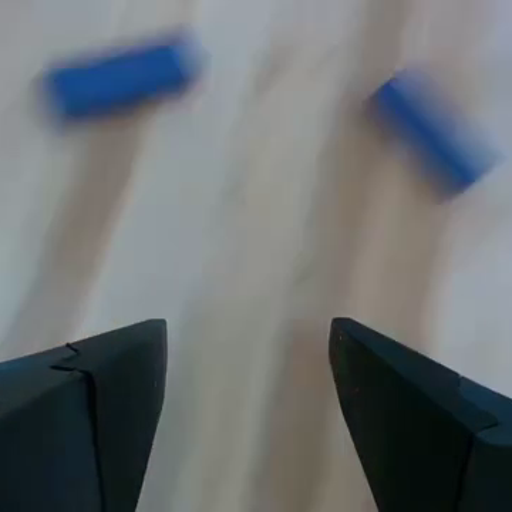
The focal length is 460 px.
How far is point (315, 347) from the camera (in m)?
0.231
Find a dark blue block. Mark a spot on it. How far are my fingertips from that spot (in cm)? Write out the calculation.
Where the fingertips would meet: at (249, 341), depth ≈ 11.0 cm
Dark blue block: at (96, 86), depth ≈ 22.1 cm
Forward = object depth - fingertip depth = 22.1 - 11.0 = 11.1 cm
Right of the fingertips ≈ -6.3 cm
Down from the fingertips ≈ -10.3 cm
Distance = sqrt(forward^2 + right^2 + down^2) = sqrt(11.1^2 + (-6.3)^2 + (-10.3)^2) = 16.4 cm
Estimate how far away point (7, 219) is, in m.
0.214
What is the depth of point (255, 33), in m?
0.261
